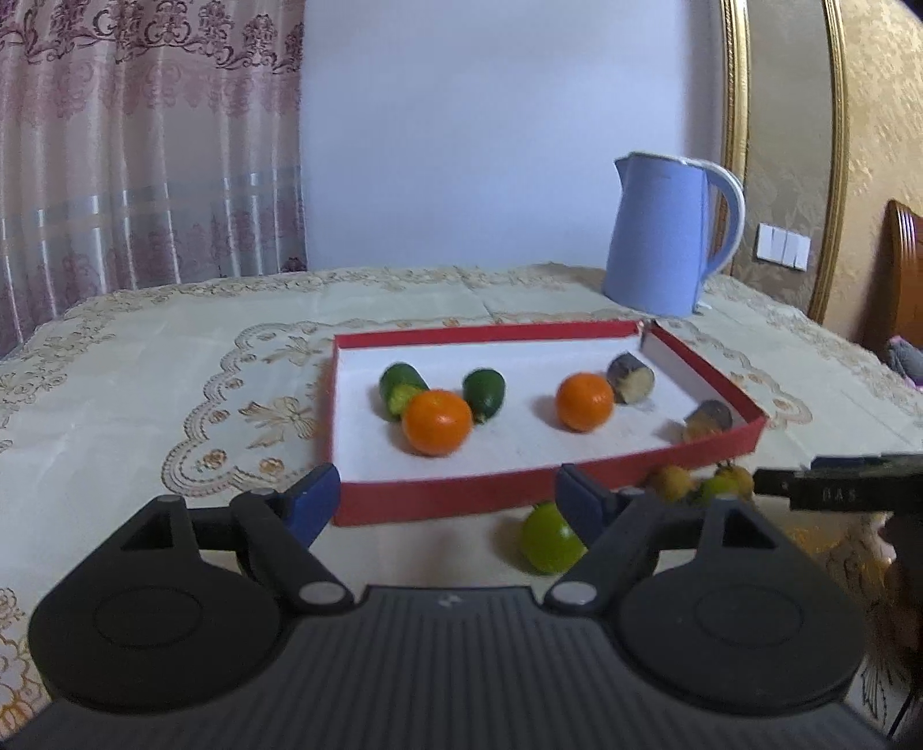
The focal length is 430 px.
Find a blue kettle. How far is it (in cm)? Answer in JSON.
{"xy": [658, 266], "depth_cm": 53.8}
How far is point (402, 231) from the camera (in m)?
1.241
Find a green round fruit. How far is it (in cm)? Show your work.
Position in the image: (485, 386)
Endpoints: (474, 370), (495, 413)
Apparent size = sqrt((495 - 474)^2 + (413 - 370)^2) = 48 px
Actual size ≈ 3.5 cm
Distance = focal length * actual size / apparent size = 430 * 3.5 / 48 = 31.4 cm
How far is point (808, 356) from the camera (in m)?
0.460
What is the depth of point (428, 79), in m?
1.020
